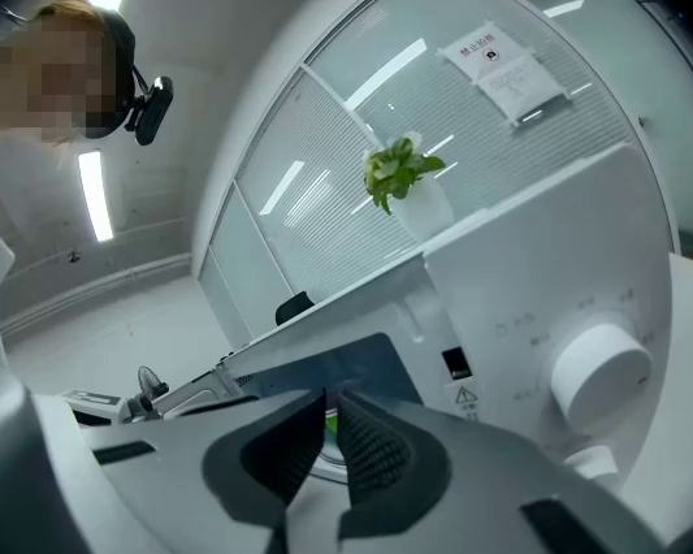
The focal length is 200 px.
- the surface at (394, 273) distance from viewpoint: 10.4 centimeters
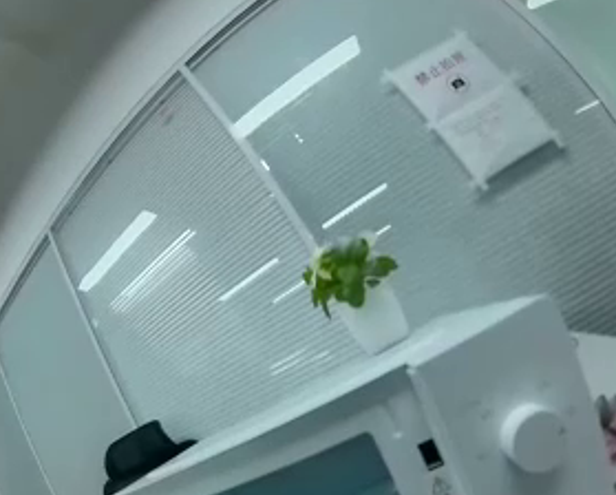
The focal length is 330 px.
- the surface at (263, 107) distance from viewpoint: 128.5 centimeters
